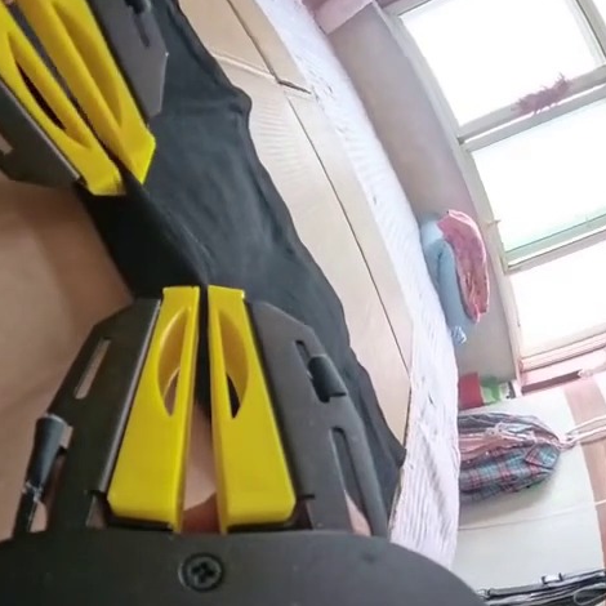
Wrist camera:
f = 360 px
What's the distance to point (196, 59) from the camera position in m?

Along the camera's viewing axis, point (196, 59) is 0.4 m out.

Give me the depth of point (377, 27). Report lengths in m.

The depth of point (377, 27) is 2.2 m.

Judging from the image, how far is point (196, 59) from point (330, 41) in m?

The distance from point (196, 59) to point (330, 41) is 2.5 m.

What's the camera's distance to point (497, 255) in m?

Point (497, 255) is at a depth of 2.8 m.

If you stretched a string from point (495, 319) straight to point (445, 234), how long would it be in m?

A string stretched from point (495, 319) to point (445, 234) would measure 1.2 m.

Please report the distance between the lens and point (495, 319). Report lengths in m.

Judging by eye, point (495, 319) is 3.0 m from the camera.

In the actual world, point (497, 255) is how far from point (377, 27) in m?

A string stretched from point (497, 255) to point (377, 27) would measure 2.0 m.

